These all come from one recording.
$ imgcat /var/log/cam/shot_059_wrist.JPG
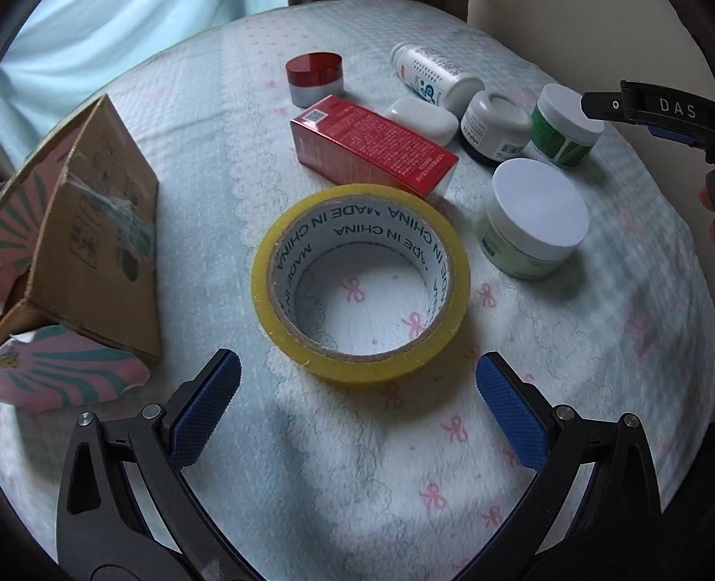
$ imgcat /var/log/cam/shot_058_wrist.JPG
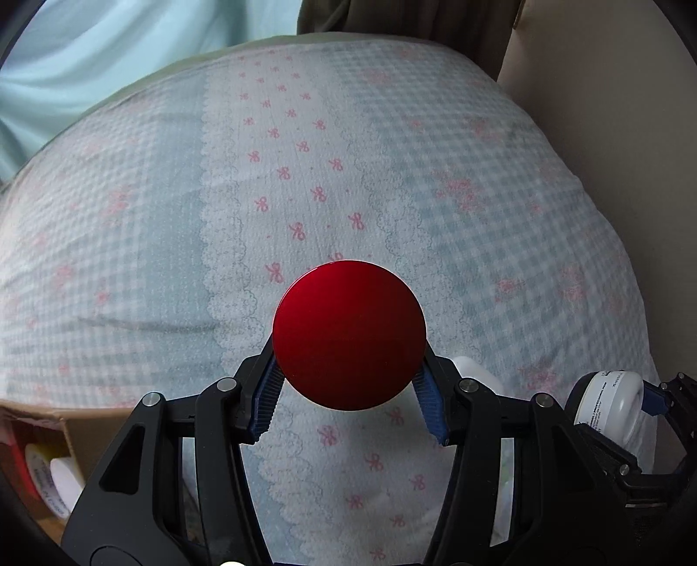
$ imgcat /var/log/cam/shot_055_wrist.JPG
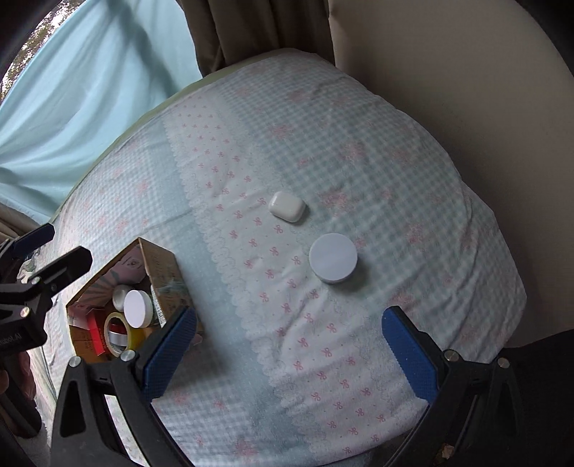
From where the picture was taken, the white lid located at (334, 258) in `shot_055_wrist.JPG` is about 11.9in away.
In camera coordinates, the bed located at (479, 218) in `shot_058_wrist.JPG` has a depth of 8.8in.
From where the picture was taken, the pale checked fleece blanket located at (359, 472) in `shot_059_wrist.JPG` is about 4.0in away.
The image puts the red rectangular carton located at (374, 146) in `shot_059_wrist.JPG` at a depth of 5.3in.
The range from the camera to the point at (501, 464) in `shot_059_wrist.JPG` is 3.9in.
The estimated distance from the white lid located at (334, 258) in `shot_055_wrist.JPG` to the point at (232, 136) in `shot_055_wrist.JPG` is 13.7in.
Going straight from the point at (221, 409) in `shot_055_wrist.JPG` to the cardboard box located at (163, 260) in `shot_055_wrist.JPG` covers 11.0in.
